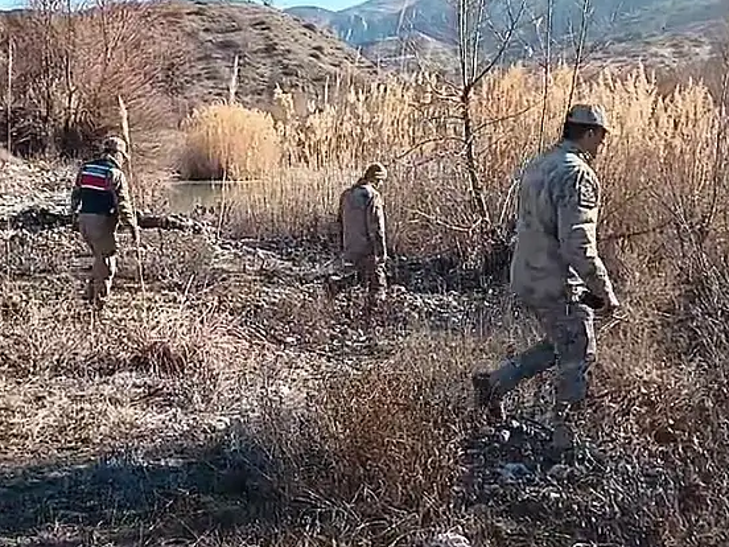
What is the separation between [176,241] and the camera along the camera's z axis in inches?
493

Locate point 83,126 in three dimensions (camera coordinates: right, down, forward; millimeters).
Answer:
(-6391, -3367, 24889)

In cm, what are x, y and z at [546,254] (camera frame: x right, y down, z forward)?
(89, -9, 563)

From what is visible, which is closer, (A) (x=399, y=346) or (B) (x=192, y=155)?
(A) (x=399, y=346)

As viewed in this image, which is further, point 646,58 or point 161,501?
point 646,58

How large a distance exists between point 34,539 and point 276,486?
42.8 inches

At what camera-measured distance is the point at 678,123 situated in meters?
9.76

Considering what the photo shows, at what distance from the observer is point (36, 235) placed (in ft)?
43.0

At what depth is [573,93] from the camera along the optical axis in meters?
11.1

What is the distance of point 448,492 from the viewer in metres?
4.92

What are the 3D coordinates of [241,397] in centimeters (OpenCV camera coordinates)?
(-75, 75, 671)

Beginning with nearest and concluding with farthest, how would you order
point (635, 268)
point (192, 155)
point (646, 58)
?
point (635, 268)
point (646, 58)
point (192, 155)

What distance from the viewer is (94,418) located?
618cm

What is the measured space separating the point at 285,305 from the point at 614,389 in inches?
158

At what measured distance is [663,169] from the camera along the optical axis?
29.2ft

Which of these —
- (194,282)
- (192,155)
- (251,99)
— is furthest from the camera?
(251,99)

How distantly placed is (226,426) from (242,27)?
63.5 metres

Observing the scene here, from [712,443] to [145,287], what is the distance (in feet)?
20.6

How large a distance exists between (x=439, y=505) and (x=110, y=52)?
2155 cm

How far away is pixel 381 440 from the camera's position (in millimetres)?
4881

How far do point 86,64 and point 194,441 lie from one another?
2040cm

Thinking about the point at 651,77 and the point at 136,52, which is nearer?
the point at 651,77

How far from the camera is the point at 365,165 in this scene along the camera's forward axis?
13704 millimetres
